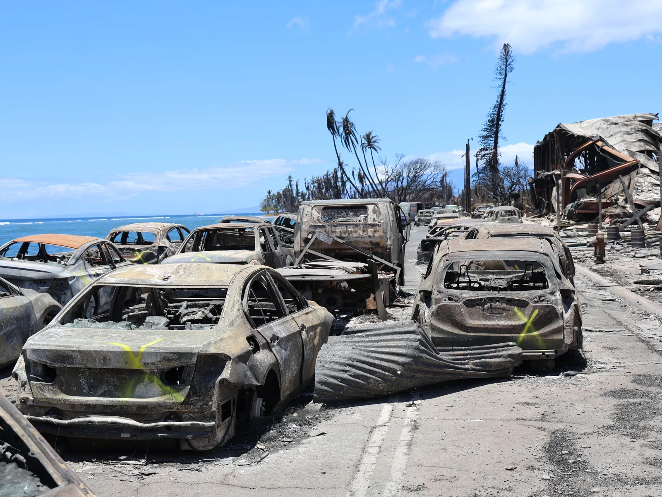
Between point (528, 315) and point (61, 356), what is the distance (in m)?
4.89

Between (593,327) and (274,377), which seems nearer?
(274,377)

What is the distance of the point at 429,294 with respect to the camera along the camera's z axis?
854cm

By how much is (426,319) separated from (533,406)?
187cm

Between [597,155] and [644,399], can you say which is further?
[597,155]

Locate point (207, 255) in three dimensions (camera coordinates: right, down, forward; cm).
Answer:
(-191, 11, 1112)

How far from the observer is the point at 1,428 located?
3.19 m

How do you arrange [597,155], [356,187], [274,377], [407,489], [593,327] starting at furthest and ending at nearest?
[356,187] → [597,155] → [593,327] → [274,377] → [407,489]

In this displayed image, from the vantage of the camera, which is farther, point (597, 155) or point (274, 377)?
point (597, 155)

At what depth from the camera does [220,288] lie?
20.7 feet

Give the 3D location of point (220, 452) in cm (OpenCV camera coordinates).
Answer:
(-86, 158, 560)

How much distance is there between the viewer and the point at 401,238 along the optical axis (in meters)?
15.6

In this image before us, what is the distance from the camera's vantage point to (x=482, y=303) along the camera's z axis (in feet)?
26.5

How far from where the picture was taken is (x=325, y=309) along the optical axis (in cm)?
820

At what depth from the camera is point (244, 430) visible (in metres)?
6.05

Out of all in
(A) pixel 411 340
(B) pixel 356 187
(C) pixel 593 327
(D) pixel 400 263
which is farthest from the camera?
(B) pixel 356 187

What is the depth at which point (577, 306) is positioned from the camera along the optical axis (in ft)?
26.4

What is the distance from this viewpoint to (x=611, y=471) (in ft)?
16.3

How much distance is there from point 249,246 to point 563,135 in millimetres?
37152

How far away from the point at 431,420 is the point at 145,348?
2.67 metres

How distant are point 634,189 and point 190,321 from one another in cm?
3660

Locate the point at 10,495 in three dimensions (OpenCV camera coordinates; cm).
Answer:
(-128, 98, 287)

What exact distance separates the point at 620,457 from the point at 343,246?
905cm
